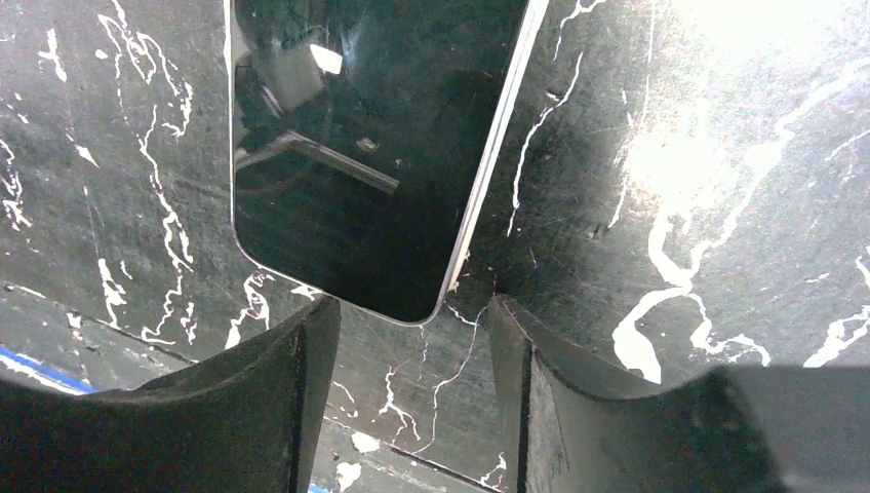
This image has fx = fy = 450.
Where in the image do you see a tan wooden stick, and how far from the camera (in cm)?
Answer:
No tan wooden stick in view
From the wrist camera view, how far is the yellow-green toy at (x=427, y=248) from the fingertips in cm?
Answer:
Not in view
